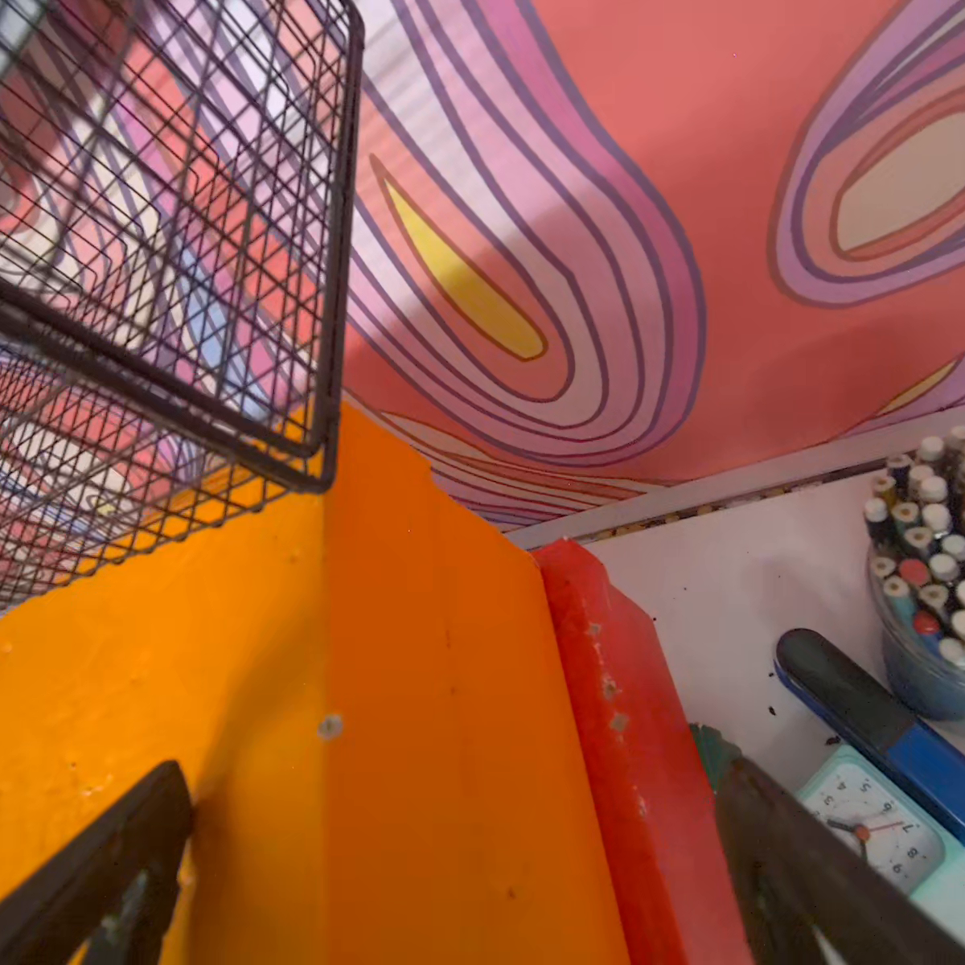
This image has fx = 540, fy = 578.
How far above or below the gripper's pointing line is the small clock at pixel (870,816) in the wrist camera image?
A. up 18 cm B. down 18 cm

B. down 18 cm

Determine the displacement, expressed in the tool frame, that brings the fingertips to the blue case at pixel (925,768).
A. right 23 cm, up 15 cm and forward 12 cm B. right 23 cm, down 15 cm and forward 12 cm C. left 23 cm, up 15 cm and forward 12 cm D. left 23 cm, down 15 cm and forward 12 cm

B. right 23 cm, down 15 cm and forward 12 cm

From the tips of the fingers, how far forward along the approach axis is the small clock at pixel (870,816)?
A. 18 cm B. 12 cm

B. 12 cm

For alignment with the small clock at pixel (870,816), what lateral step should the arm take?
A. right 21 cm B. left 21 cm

A. right 21 cm

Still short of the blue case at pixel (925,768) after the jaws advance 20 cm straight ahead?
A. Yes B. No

B. No

